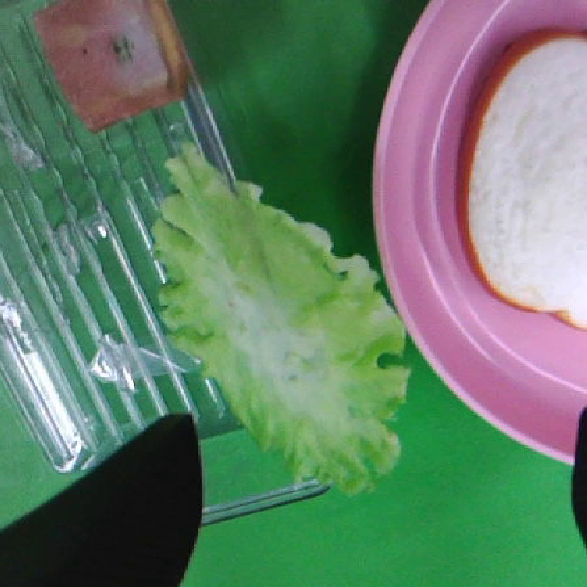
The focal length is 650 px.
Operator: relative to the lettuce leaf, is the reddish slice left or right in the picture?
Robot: Left
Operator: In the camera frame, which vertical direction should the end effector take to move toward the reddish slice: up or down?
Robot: Up
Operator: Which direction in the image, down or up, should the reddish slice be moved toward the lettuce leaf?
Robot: Down
